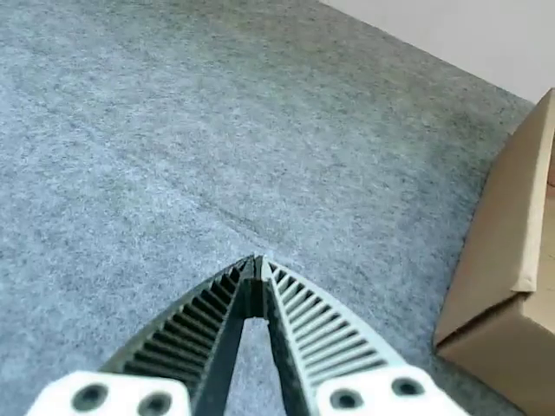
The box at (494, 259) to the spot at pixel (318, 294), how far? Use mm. 107 mm
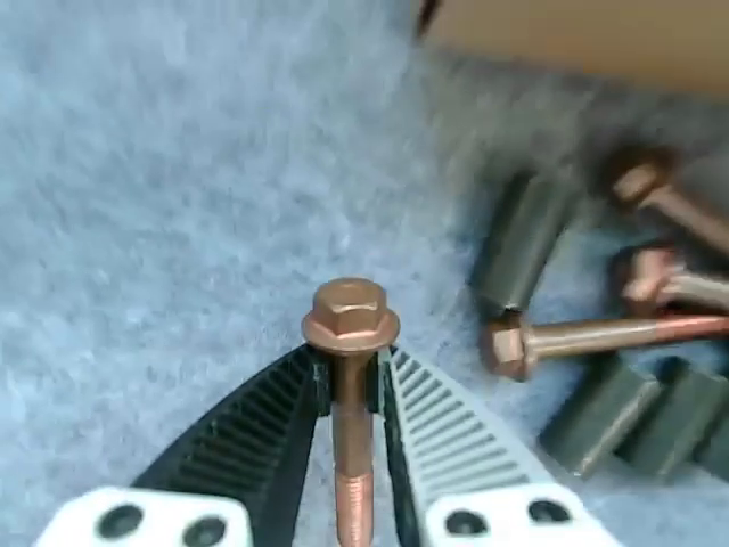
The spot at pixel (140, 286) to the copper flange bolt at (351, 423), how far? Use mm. 64 mm
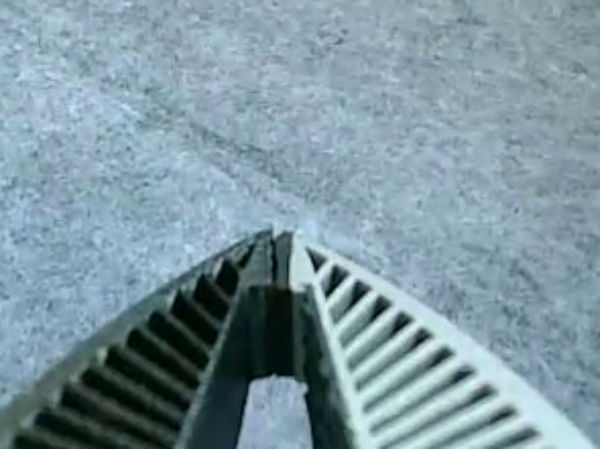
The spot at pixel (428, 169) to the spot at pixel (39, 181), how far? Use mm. 86 mm
